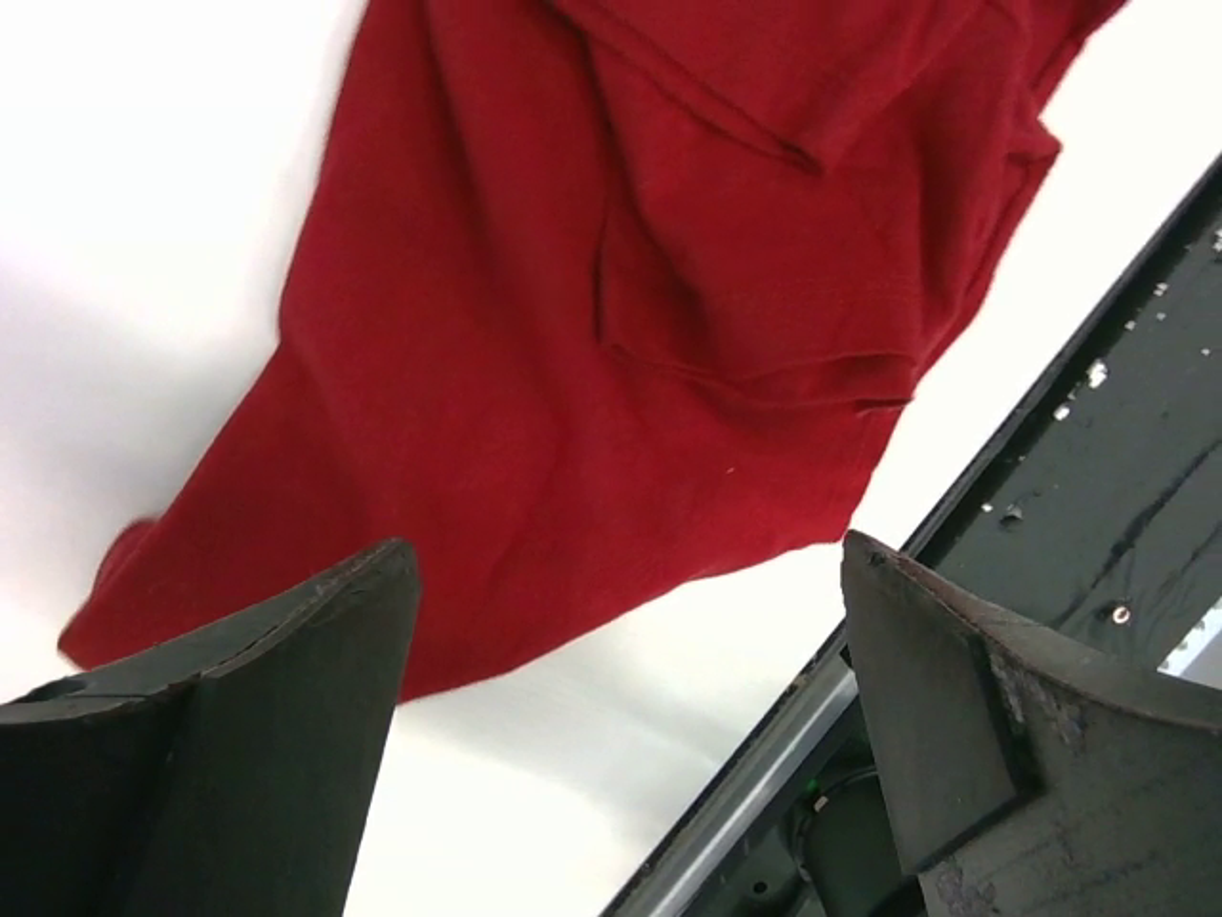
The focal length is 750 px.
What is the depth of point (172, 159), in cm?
22.1
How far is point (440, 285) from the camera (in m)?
0.223
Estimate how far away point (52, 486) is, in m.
0.244
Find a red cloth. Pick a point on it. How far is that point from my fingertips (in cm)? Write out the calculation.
Where the fingertips would meet: at (625, 556), depth ≈ 14.9 cm
Red cloth: at (638, 262), depth ≈ 22.3 cm
Forward = object depth - fingertip depth = 22.3 - 14.9 = 7.4 cm
Right of the fingertips ≈ 0.4 cm
Down from the fingertips ≈ -7.8 cm
Straight-line distance = √(forward² + right² + down²) = √(7.4² + 0.4² + (-7.8)²) = 10.8 cm
